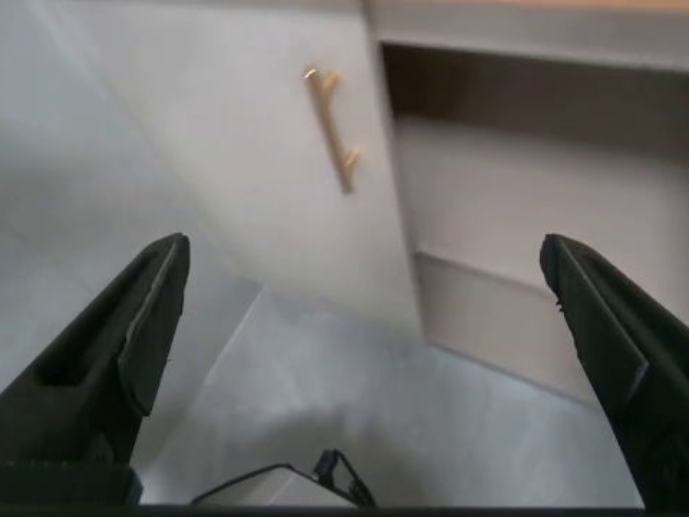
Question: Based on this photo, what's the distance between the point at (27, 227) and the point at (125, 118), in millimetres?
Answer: Roughly 196 mm.

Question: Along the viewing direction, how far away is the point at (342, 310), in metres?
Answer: About 0.89 m.

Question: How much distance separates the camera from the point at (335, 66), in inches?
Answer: 15 in from the camera.

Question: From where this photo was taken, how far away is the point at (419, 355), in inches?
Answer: Roughly 37 in from the viewpoint.

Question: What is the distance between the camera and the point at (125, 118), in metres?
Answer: Close to 0.65 m.

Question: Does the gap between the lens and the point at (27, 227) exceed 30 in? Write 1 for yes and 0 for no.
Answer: 0

